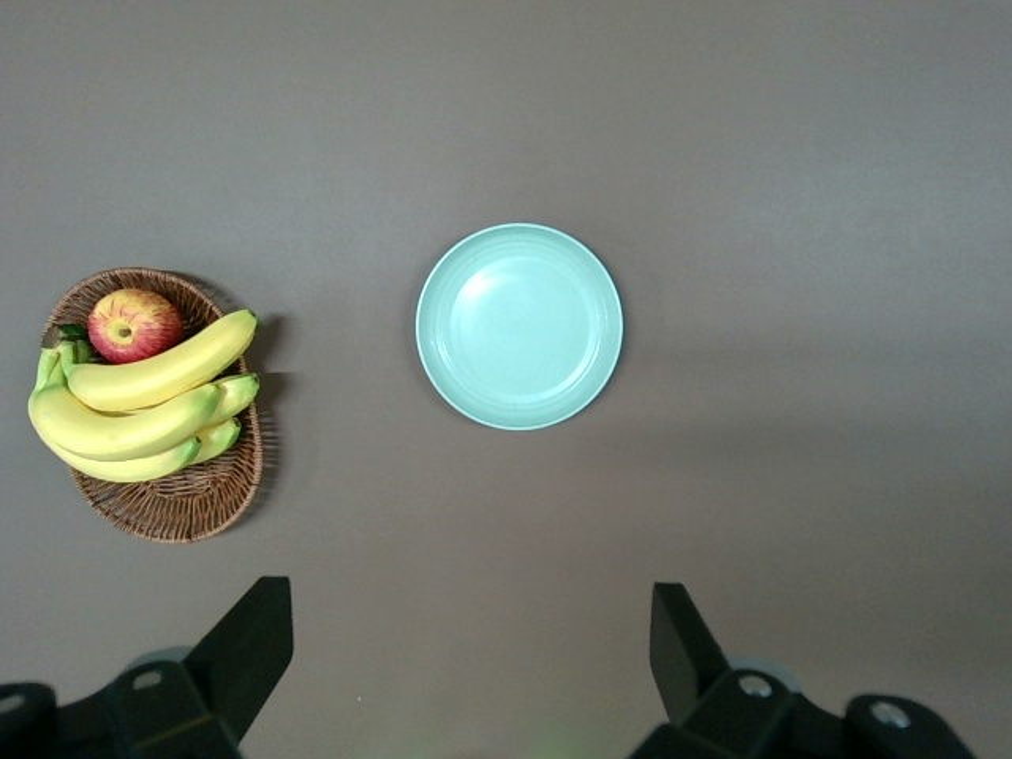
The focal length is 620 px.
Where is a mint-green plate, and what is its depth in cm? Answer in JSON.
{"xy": [517, 324], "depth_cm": 60.7}
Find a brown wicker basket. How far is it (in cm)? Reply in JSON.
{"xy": [184, 506], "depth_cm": 63.6}
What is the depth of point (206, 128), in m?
0.587
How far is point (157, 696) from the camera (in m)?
0.100
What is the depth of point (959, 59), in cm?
56.8
